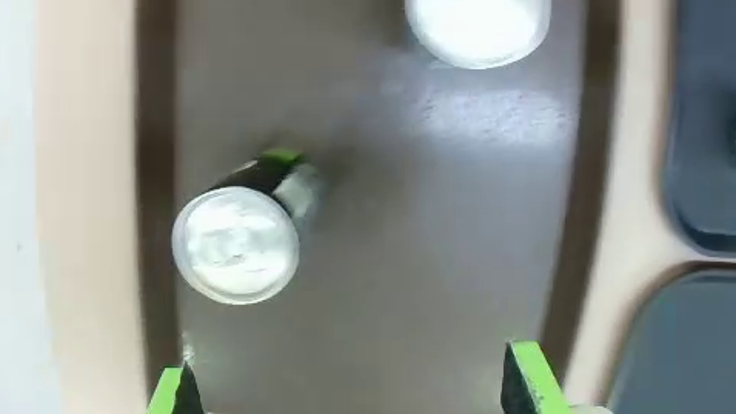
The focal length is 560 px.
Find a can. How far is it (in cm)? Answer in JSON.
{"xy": [236, 234], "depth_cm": 22.9}
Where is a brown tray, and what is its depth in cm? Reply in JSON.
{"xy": [448, 247], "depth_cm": 34.3}
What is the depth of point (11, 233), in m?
0.38
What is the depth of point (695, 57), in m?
0.29
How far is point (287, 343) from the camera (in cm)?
37.3
